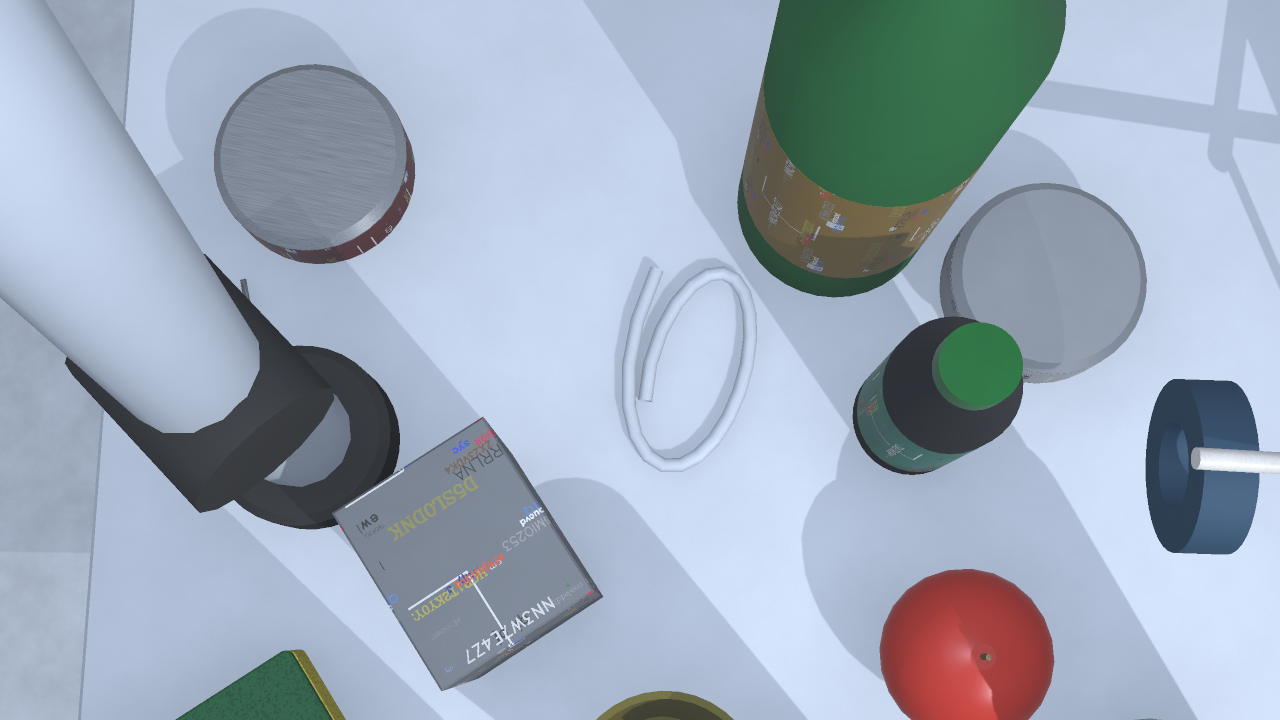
1. If I'm looking through this camera, how far away is the bottle at (939,395)? Measure in mm.
about 565 millimeters
2. How far does the camera sit from the box at (467,556)? Measure in mm.
about 552 millimeters
3. What margin of depth does the can at (314,164) have over the spot at (558,610)? Measure in mm.
about 127 millimeters
4. What's the distance to the spot at (47,123) from the camera position? Measure in mm.
about 276 millimeters
5. How far is the spot at (348,521) from me, looking through this camera? Measure in mm.
about 554 millimeters
6. Tell me the distance from the viewpoint to the spot at (1266,385). Measure in mm.
about 694 millimeters
7. which of the spot at (736,150) and the spot at (975,665) does the camera see from farther away
the spot at (736,150)
8. Estimate how far from the lens the spot at (1060,594) is. Measure in mm.
about 679 millimeters
